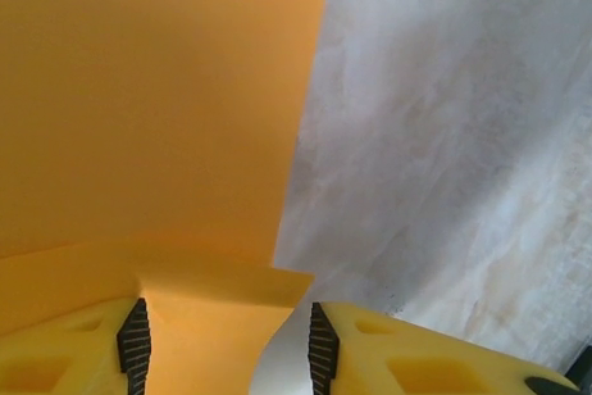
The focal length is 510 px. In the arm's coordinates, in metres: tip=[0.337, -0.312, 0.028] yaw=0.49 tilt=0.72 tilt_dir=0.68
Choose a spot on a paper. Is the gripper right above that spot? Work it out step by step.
Paper: pixel (81, 46)
Where the gripper would land: (215, 314)
Error right in the image ≈ -0.020 m
Error up in the image ≈ 0.052 m
Image right, in the arm's axes = (cos(yaw), sin(yaw)) = (cos(0.49), sin(0.49)) = (0.882, 0.471)
Image up, in the arm's axes = (-sin(yaw), cos(yaw)) = (-0.471, 0.882)
Move = error right × image right + error up × image up = -0.020 × (0.882, 0.471) + 0.052 × (-0.471, 0.882) = (-0.042, 0.036) m
Target = tip + move = (0.337, -0.312) + (-0.042, 0.036) = (0.295, -0.276) m
Distance to move = √((-0.042)² + 0.036²) = 0.055 m
Lined up (within 0.02 m)? 0.055 ≥ 0.02, so no
